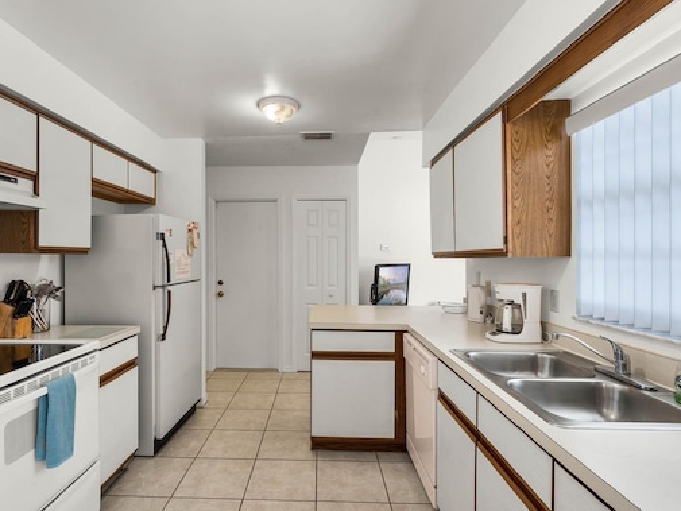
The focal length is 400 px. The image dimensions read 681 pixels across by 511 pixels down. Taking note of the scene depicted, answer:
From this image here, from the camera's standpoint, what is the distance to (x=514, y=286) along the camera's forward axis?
2134 millimetres

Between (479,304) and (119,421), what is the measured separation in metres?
2.35

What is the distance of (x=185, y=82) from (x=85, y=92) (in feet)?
1.95

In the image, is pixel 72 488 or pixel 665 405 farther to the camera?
pixel 72 488

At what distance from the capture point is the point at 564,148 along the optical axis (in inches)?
78.1

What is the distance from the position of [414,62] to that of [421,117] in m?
0.92

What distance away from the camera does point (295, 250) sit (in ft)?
15.2

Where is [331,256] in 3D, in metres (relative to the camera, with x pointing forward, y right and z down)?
(4.68, -0.13, 0.02)

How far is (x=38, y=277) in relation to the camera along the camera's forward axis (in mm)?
2356

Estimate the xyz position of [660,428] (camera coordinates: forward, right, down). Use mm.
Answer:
(1061, 788, 430)

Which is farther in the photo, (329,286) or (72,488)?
(329,286)

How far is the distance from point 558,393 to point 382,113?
86.3 inches

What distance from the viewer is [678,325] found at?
139 cm

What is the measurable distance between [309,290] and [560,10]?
363 centimetres

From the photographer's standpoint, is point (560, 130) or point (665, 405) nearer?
point (665, 405)

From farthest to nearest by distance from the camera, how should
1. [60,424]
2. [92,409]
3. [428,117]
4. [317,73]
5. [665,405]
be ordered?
1. [428,117]
2. [317,73]
3. [92,409]
4. [60,424]
5. [665,405]

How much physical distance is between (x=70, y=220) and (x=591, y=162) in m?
2.68

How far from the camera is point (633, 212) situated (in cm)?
160

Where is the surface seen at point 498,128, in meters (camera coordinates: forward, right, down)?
(1.99, 0.75, -0.61)

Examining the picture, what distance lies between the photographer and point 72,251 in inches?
87.2

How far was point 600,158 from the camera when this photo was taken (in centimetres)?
178

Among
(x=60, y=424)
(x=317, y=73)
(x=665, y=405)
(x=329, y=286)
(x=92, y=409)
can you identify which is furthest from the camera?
(x=329, y=286)

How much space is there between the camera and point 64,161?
2115mm
